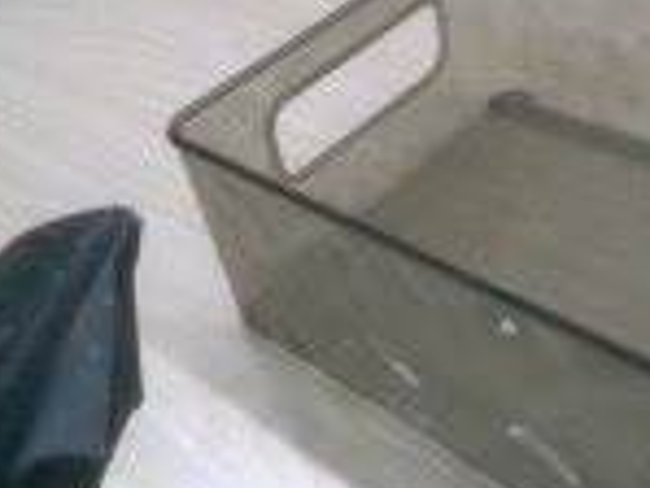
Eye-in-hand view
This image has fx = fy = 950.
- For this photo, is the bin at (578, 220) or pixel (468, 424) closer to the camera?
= pixel (468, 424)
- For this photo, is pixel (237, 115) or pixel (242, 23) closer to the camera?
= pixel (237, 115)
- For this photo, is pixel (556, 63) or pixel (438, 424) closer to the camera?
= pixel (438, 424)
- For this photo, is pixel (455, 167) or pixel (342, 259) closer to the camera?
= pixel (342, 259)
